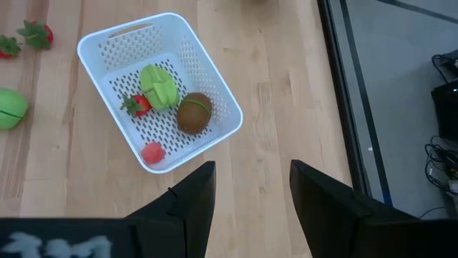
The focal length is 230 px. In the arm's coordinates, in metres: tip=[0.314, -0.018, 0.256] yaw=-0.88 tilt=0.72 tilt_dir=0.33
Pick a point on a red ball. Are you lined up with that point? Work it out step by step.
Red ball: at (153, 153)
Where the gripper would land if lowered vertically: (184, 192)
Error right in the image ≈ -0.050 m
Error up in the image ≈ 0.051 m
Image right, in the arm's axes = (cos(yaw), sin(yaw)) = (cos(-0.88), sin(-0.88)) = (0.637, -0.771)
Image up, in the arm's axes = (-sin(yaw), cos(yaw)) = (0.771, 0.637)
Move = error right × image right + error up × image up = -0.050 × (0.637, -0.771) + 0.051 × (0.771, 0.637) = (0.007, 0.071) m
Target = tip + move = (0.314, -0.018) + (0.007, 0.071) = (0.321, 0.053) m
Length of the move = √(0.007² + 0.071²) = 0.071 m
Lined up (within 0.02 m)? 0.071 ≥ 0.02, so no
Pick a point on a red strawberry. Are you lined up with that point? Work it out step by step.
Red strawberry: at (10, 49)
Where the gripper would land if lowered vertically: (184, 192)
Error right in the image ≈ -0.250 m
Error up in the image ≈ 0.181 m
Image right, in the arm's axes = (cos(yaw), sin(yaw)) = (cos(-0.88), sin(-0.88)) = (0.637, -0.771)
Image up, in the arm's axes = (-sin(yaw), cos(yaw)) = (0.771, 0.637)
Move = error right × image right + error up × image up = -0.250 × (0.637, -0.771) + 0.181 × (0.771, 0.637) = (-0.020, 0.308) m
Target = tip + move = (0.314, -0.018) + (-0.020, 0.308) = (0.294, 0.290) m
Length of the move = √((-0.020)² + 0.308²) = 0.309 m
Lined up (within 0.02 m)? 0.309 ≥ 0.02, so no
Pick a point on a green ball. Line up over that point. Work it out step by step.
Green ball: at (13, 102)
Where the gripper would land if lowered vertically: (184, 192)
Error right in the image ≈ -0.220 m
Error up in the image ≈ 0.099 m
Image right, in the arm's axes = (cos(yaw), sin(yaw)) = (cos(-0.88), sin(-0.88)) = (0.637, -0.771)
Image up, in the arm's axes = (-sin(yaw), cos(yaw)) = (0.771, 0.637)
Move = error right × image right + error up × image up = -0.220 × (0.637, -0.771) + 0.099 × (0.771, 0.637) = (-0.064, 0.233) m
Target = tip + move = (0.314, -0.018) + (-0.064, 0.233) = (0.250, 0.215) m
Length of the move = √((-0.064)² + 0.233²) = 0.242 m
Lined up before the move (within 0.02 m)? 0.242 ≥ 0.02, so no
